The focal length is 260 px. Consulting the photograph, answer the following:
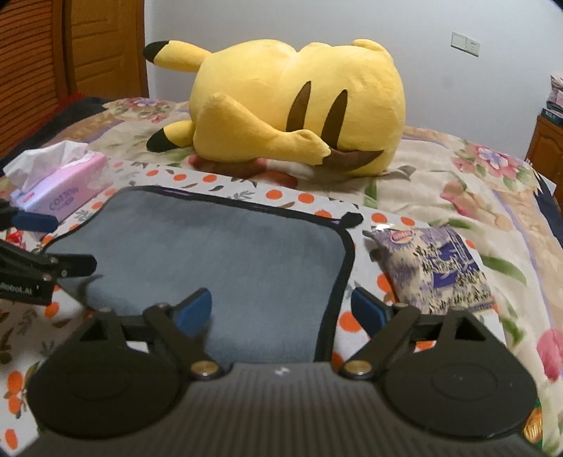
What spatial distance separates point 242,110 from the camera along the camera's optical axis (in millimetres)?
316

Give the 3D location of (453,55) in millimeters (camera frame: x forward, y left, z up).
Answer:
(910, -897, 926)

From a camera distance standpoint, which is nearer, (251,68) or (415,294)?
(415,294)

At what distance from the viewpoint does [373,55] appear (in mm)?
328

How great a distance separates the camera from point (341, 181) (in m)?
0.432

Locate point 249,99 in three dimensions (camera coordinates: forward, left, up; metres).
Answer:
(0.363, 0.050, 0.202)

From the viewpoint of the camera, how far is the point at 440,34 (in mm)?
868

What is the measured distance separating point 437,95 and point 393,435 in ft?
5.056

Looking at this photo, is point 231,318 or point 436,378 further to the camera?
point 231,318

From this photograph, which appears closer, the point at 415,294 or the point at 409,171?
the point at 415,294

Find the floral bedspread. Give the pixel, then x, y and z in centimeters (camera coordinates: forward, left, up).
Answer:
(440, 183), at (43.4, -30.6, 9.2)

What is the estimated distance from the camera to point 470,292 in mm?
198

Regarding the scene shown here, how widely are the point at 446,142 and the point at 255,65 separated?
1.776 ft

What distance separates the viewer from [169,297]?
184 mm

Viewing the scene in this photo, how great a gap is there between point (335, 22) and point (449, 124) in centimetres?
83.7

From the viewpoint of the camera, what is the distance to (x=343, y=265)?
0.755 feet

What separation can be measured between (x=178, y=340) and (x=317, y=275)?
164 mm

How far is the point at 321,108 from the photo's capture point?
0.351m
